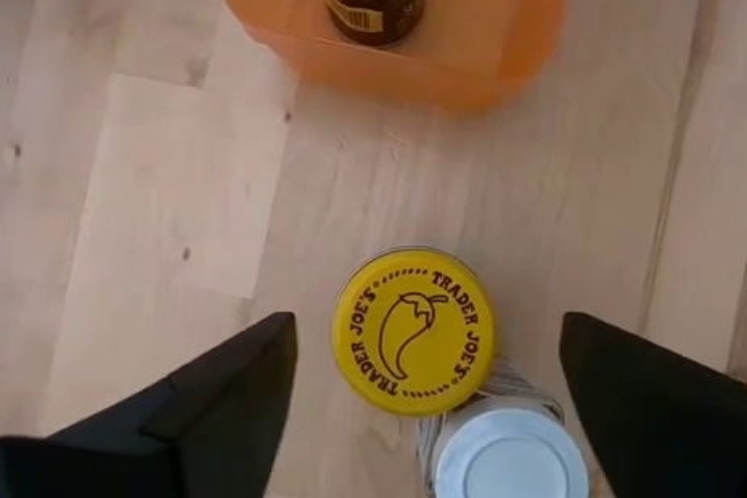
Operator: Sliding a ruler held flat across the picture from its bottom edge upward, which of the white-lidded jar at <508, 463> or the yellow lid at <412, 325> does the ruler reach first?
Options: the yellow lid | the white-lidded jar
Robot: the white-lidded jar
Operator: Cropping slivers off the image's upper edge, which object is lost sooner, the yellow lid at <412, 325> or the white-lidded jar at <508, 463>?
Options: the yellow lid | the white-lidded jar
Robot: the yellow lid
